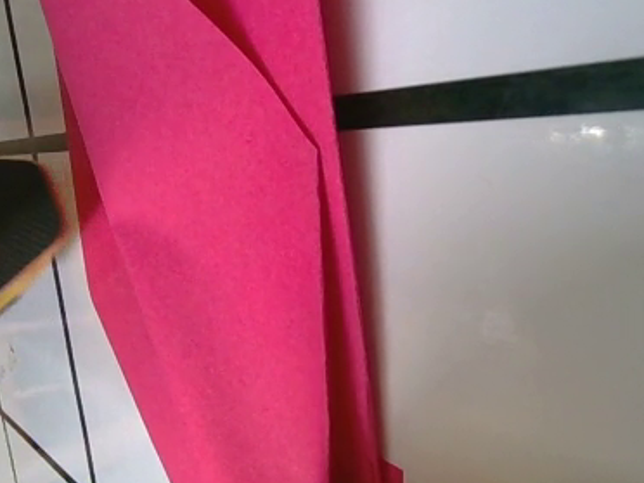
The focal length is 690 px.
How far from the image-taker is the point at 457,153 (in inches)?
2.70

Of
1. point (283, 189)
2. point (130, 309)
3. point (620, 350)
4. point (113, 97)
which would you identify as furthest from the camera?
point (130, 309)

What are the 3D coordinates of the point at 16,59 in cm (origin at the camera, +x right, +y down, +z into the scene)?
(-7.4, -4.4, 16.7)

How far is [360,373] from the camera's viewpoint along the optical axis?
0.082 metres

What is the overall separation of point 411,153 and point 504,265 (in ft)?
0.052

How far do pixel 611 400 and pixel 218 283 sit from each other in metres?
0.057

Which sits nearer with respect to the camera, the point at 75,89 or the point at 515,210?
the point at 515,210

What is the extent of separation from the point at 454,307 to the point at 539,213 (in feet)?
0.048

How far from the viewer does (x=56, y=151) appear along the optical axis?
0.515 ft

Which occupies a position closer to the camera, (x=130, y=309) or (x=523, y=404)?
(x=523, y=404)

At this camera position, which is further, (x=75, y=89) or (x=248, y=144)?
(x=75, y=89)

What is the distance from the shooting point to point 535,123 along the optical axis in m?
0.061

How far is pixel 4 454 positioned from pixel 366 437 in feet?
0.810

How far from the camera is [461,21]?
0.066m

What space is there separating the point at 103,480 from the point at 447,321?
14.0 cm

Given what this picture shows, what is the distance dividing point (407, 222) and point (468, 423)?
2.3cm

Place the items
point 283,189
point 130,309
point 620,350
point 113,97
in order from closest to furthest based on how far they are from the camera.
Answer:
point 620,350, point 283,189, point 113,97, point 130,309

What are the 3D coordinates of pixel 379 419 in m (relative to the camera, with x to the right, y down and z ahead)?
(0.007, 0.023, 0.085)

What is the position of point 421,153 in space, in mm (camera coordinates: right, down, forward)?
(10, -9, 72)

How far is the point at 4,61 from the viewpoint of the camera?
6.86 inches

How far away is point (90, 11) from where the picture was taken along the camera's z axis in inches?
4.43

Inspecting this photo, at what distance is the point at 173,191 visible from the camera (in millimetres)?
103

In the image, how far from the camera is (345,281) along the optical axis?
0.081 meters
